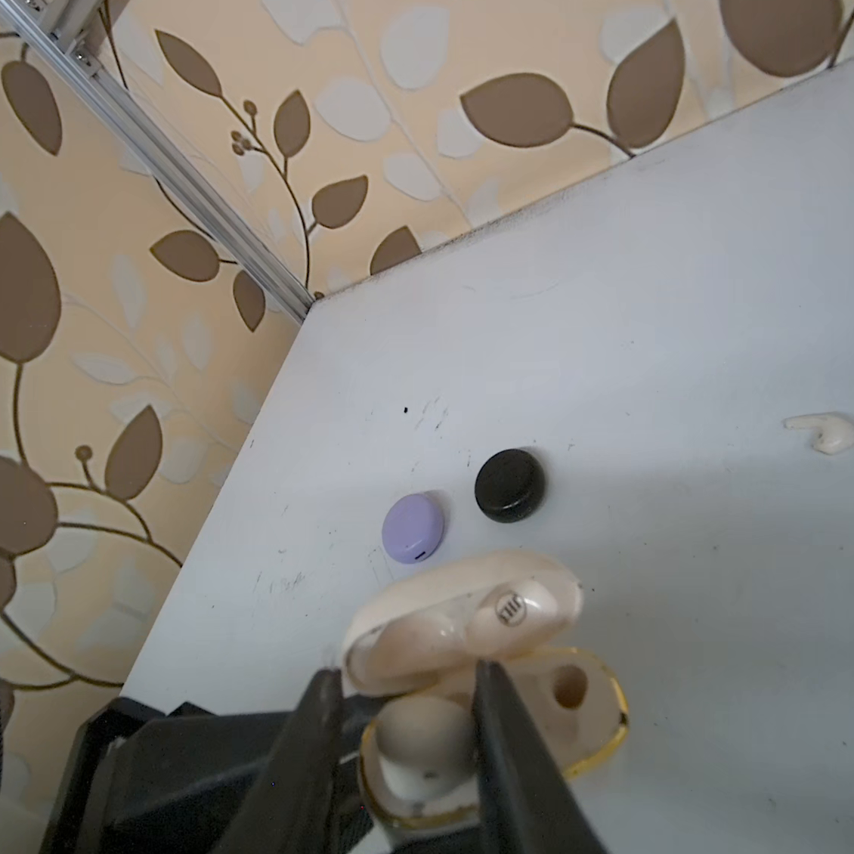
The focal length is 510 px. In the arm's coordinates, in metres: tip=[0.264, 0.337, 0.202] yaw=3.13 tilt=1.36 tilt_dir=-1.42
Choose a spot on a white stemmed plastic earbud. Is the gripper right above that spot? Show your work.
White stemmed plastic earbud: pixel (426, 728)
Spot straight below the gripper: (416, 702)
Error right in the image ≈ 0.001 m
Error up in the image ≈ -0.004 m
Image right, in the arm's axes = (cos(yaw), sin(yaw)) = (cos(3.13), sin(3.13)) = (-1.000, 0.012)
Image up, in the arm's axes = (-sin(yaw), cos(yaw)) = (-0.012, -1.000)
Move = error right × image right + error up × image up = 0.001 × (-1.000, 0.012) + (-0.004) × (-0.012, -1.000) = (-0.001, 0.004) m
Target = tip + move = (0.264, 0.337) + (-0.001, 0.004) = (0.263, 0.341) m
Distance to move = √((-0.001)² + 0.004²) = 0.004 m
Lined up (within 0.02 m)? 0.004 < 0.02, so yes
